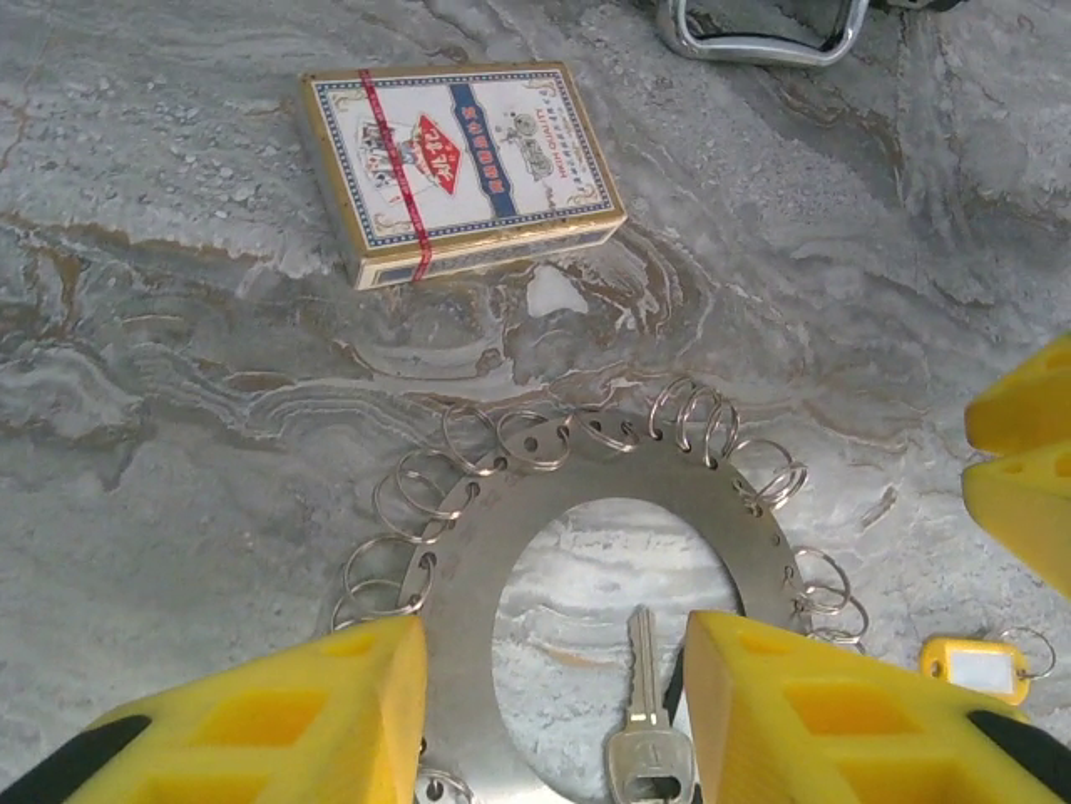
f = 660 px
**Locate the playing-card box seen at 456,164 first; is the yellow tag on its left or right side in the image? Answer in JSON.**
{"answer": "right"}

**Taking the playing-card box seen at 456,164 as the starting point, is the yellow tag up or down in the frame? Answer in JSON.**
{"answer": "down"}

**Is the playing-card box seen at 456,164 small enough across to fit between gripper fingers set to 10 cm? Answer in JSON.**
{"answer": true}

